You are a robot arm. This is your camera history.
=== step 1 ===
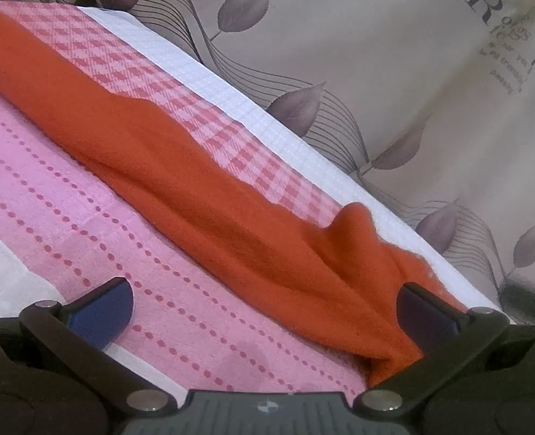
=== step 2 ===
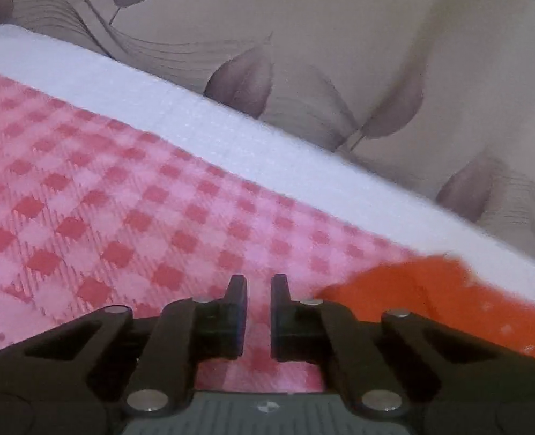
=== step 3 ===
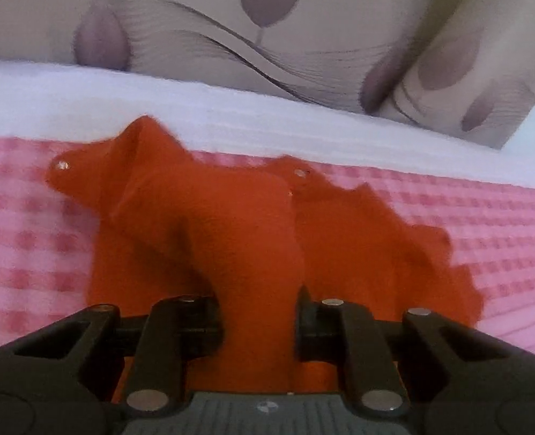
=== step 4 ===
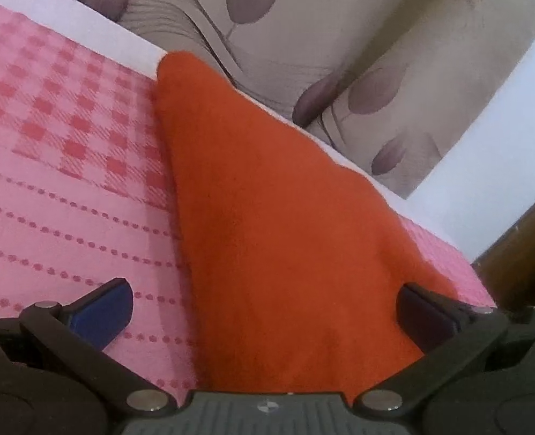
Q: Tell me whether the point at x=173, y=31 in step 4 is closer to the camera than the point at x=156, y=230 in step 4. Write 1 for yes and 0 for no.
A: 0
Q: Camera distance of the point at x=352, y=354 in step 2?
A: Roughly 77 millimetres from the viewpoint.
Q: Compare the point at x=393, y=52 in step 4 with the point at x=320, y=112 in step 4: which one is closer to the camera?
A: The point at x=393, y=52 in step 4, by the look of it.
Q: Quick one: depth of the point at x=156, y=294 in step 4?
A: It's roughly 167 millimetres from the lens.
